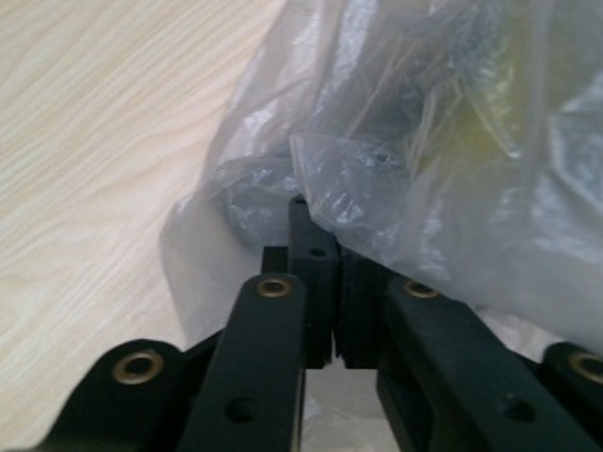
farther item, the spot at (293, 334) vs the spot at (259, 125): The spot at (259, 125).
depth at the spot at (432, 302): 7 cm.
depth at the spot at (451, 330): 7 cm.
real distance the spot at (259, 125) to the spot at (27, 277): 14 cm.
distance camera to the spot at (330, 430): 17 cm.
closer to camera (the spot at (321, 183) vs the spot at (27, 277)): The spot at (321, 183).
